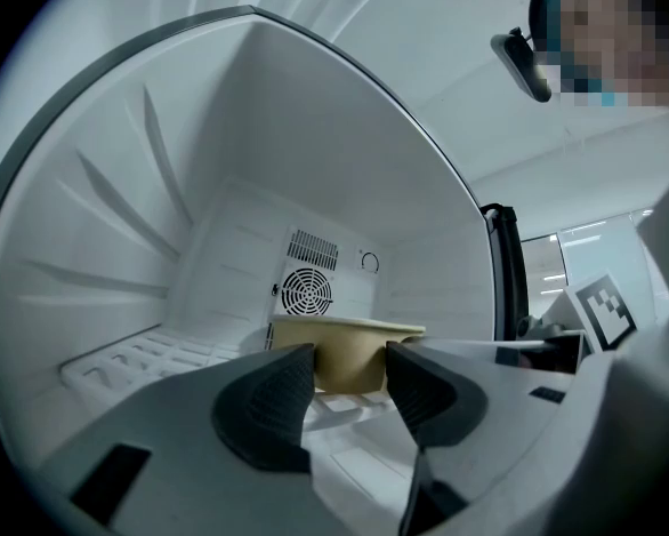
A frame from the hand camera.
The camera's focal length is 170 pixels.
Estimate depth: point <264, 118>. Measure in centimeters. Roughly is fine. Its depth is about 13 cm.
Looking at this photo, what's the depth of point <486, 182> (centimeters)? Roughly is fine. I'd say 186 cm.
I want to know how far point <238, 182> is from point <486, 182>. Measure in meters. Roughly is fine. I'd say 3.15 m.
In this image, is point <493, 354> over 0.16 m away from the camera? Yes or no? no
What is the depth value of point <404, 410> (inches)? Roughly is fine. Close to 3 in.
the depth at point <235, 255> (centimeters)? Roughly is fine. I'd estimate 22 cm.
